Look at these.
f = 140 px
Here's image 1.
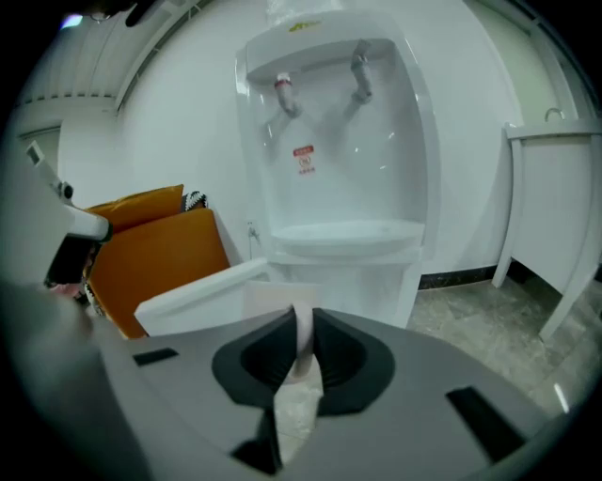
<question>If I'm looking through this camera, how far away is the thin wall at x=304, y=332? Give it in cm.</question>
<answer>9.9</answer>
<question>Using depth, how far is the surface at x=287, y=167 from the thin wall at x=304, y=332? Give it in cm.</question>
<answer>23.6</answer>
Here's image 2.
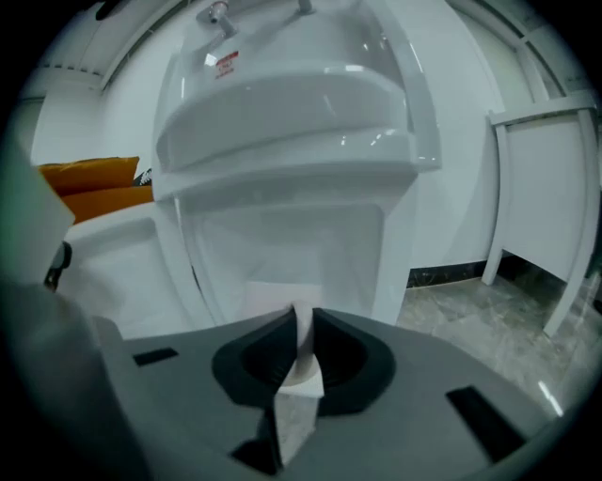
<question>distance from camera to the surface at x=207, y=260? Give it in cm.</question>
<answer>18.7</answer>
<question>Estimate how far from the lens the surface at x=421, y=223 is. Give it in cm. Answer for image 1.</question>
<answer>18.0</answer>
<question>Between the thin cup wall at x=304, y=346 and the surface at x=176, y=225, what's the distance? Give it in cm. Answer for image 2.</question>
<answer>20.8</answer>
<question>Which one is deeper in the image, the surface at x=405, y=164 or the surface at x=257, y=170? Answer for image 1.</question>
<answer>surface at x=257, y=170</answer>
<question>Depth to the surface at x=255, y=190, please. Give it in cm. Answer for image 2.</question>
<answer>13.7</answer>
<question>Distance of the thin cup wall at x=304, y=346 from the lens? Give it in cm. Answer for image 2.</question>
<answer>9.8</answer>
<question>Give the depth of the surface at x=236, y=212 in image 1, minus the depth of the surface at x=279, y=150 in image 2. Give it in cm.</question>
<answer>60.9</answer>
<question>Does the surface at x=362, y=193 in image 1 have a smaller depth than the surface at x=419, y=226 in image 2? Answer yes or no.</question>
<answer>yes</answer>
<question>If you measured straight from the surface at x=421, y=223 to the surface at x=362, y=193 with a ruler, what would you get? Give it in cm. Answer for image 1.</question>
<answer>10.4</answer>
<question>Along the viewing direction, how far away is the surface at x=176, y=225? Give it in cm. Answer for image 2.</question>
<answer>15.3</answer>
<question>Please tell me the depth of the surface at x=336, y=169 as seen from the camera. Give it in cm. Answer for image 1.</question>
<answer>20.7</answer>
